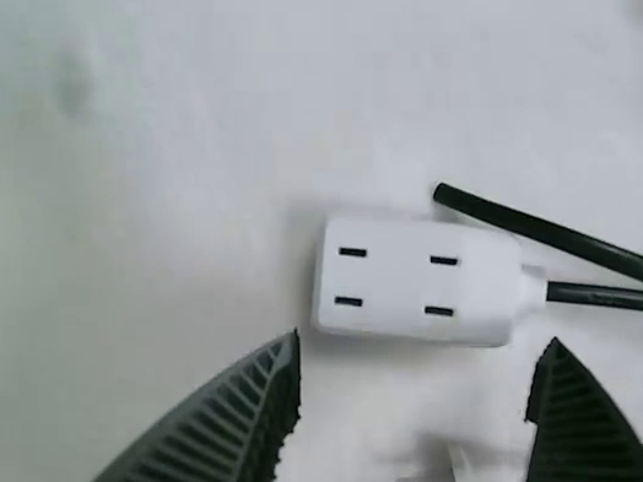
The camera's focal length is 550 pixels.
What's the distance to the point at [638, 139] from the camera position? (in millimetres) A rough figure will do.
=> 136
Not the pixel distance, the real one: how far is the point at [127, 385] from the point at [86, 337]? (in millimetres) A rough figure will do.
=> 20
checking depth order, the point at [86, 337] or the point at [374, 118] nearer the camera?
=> point at [374, 118]
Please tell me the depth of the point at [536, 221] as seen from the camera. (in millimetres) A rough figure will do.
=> 141
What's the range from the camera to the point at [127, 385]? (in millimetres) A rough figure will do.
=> 172
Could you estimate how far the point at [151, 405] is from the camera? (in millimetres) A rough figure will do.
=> 170
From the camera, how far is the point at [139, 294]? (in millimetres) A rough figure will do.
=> 169
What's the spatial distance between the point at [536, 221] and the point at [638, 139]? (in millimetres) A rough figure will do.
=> 31
